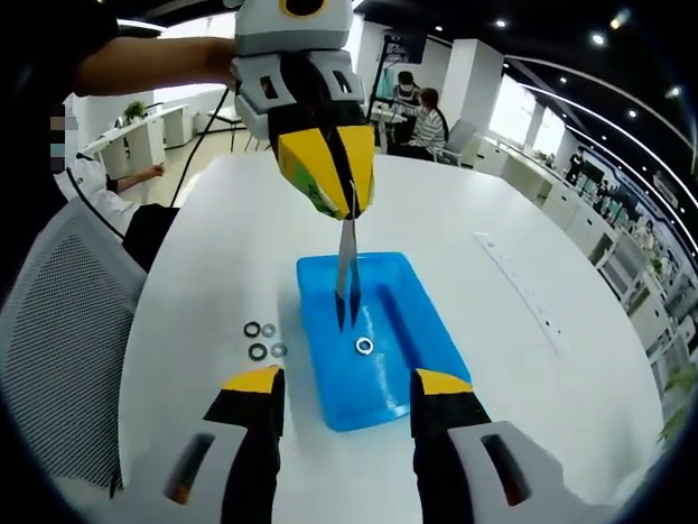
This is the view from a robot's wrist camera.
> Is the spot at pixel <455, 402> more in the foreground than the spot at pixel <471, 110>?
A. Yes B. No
A
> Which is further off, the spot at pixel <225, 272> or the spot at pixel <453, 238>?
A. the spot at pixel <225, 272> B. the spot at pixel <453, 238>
B
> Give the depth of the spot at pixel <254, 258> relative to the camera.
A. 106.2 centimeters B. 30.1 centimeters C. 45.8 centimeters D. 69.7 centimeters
B
